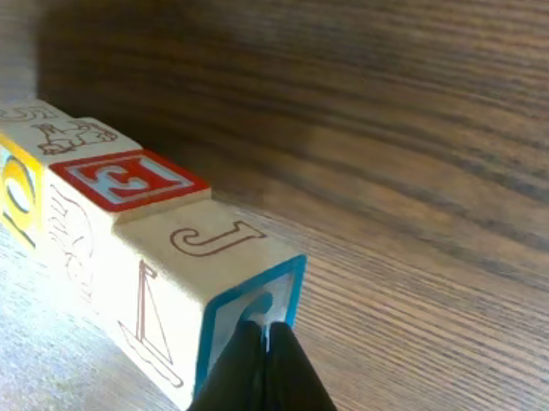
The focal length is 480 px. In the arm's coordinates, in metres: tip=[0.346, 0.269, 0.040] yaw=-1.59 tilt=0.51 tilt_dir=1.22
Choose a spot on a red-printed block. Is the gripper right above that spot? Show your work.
Red-printed block: pixel (130, 179)
Spot straight below the gripper: (339, 253)
Offset right in the image ≈ -0.040 m
Offset up in the image ≈ 0.025 m
Image right, in the arm's axes = (cos(yaw), sin(yaw)) = (cos(-1.59), sin(-1.59)) = (-0.019, -1.000)
Image up, in the arm's axes = (-sin(yaw), cos(yaw)) = (1.000, -0.019)
Move = offset right × image right + offset up × image up = -0.040 × (-0.019, -1.000) + 0.025 × (1.000, -0.019) = (0.026, 0.040) m
Goal = tip + move = (0.346, 0.269) + (0.026, 0.040) = (0.372, 0.309) m
Length of the move = √(0.026² + 0.040²) = 0.048 m
Lined up (within 0.02 m)? 0.048 ≥ 0.02, so no
